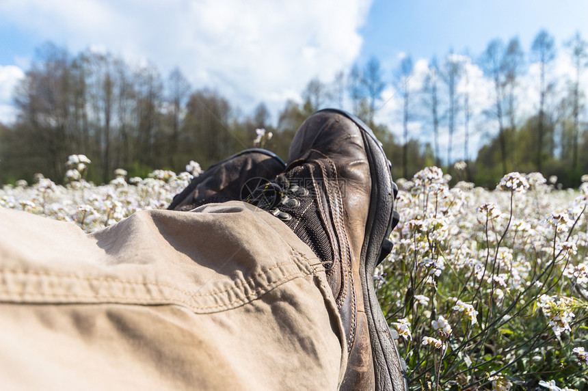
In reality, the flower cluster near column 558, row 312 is 3.4 centimetres wide.
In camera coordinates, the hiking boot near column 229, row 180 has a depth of 50.3 centimetres.
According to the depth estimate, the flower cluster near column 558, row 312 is 32.9 centimetres from the camera.
